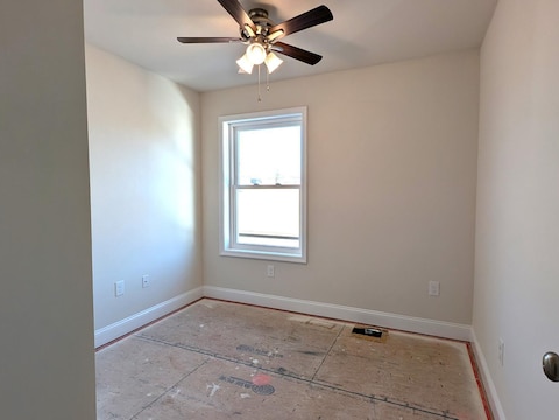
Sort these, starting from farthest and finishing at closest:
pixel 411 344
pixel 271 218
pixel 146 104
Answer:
pixel 271 218
pixel 146 104
pixel 411 344

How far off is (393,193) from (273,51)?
61.4 inches

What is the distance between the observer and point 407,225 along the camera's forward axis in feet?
8.31

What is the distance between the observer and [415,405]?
5.48 ft

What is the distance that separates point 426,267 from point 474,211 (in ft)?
2.03

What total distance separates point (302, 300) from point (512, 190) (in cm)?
214

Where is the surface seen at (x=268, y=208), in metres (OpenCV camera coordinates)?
(-0.12, -0.02, 3.32)

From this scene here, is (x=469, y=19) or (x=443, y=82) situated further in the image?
(x=443, y=82)

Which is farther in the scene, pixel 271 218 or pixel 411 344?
pixel 271 218

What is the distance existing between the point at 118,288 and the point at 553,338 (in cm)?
292

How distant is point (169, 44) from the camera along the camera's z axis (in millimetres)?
2320

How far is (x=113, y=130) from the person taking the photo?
8.23 ft

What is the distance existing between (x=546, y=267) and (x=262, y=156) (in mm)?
2717

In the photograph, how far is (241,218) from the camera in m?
3.50

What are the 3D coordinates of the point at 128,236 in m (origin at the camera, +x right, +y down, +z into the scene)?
(-1.39, 0.24, 2.69)

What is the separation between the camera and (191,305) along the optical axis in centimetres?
328

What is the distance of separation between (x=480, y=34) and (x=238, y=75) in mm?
2073

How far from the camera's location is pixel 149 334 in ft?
8.60

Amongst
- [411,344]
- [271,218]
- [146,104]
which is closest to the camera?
[411,344]

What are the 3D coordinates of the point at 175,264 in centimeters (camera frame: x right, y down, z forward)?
(-114, 60, 318)

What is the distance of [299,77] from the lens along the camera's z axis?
2.87m

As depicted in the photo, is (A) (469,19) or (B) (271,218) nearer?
(A) (469,19)

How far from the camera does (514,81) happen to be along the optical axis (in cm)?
140
